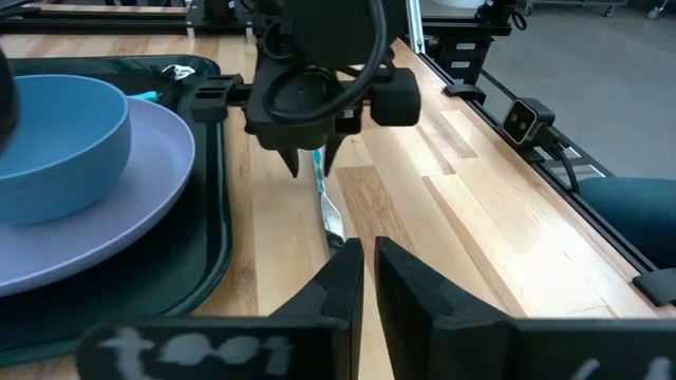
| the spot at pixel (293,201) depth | 13in. |
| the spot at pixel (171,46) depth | 24in. |
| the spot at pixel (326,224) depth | 12in. |
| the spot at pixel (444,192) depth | 14in. |
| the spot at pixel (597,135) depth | 93in. |
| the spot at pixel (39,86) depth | 12in. |
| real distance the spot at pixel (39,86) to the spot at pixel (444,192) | 15in. |
